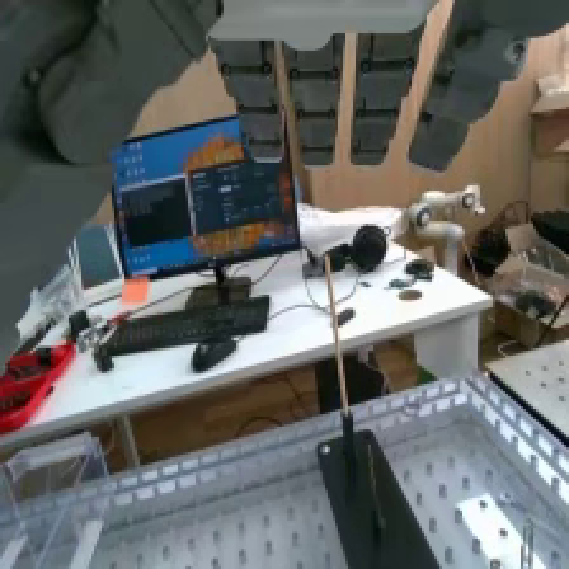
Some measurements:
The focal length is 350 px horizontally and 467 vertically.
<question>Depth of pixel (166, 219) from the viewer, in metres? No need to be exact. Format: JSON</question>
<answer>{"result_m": 1.04}</answer>
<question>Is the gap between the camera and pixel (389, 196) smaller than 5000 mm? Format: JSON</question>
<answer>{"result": true}</answer>
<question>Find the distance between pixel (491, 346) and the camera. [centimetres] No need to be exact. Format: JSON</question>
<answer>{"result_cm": 210}</answer>
